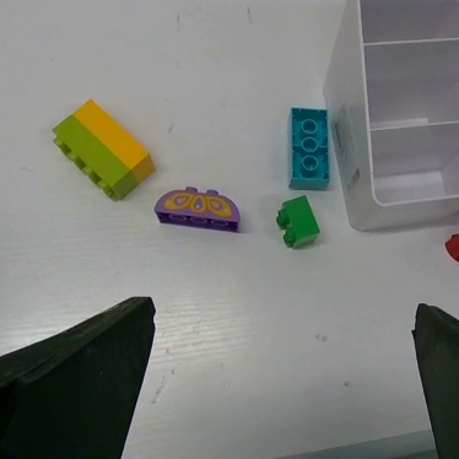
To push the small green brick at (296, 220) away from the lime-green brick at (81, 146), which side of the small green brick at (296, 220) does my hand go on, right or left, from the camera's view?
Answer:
left
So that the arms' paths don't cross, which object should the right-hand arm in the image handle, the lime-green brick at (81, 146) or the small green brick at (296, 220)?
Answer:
the small green brick
